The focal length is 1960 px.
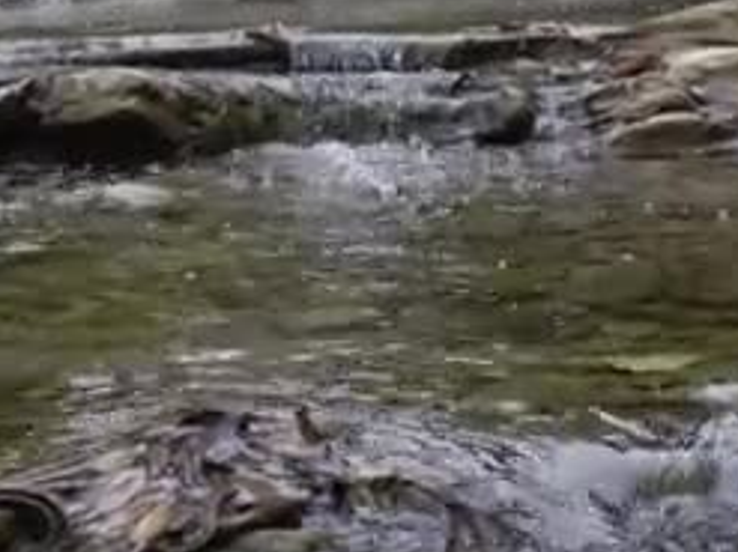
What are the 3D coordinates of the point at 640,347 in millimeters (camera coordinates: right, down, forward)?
(534, 141, 3835)

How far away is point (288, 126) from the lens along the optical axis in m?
7.13

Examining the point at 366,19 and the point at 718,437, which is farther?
the point at 366,19

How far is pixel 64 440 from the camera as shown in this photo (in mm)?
3255

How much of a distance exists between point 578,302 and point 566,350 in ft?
1.51

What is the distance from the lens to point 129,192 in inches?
237

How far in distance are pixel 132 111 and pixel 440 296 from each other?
8.32 feet

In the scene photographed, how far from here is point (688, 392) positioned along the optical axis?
3.46m

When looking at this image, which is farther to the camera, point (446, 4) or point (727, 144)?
point (446, 4)

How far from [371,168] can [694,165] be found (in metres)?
1.08

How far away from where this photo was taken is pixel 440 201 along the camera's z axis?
19.2 feet

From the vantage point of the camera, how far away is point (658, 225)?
206 inches

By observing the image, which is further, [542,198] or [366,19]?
[366,19]

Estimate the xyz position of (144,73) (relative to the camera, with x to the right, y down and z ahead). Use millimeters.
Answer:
(-790, -718, 6961)

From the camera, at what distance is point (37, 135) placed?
670 cm

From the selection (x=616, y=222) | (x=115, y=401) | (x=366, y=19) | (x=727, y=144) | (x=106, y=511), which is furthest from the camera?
(x=366, y=19)

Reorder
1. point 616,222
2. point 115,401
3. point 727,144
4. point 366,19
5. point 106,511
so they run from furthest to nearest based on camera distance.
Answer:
point 366,19, point 727,144, point 616,222, point 115,401, point 106,511

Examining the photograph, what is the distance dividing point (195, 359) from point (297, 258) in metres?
1.15

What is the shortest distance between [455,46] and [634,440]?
4.83m

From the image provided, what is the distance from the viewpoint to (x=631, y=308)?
4.19 m

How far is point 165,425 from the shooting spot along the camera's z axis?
10.6ft

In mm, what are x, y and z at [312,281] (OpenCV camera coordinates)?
(-133, 14, 4650)

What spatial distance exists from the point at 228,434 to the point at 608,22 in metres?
6.29
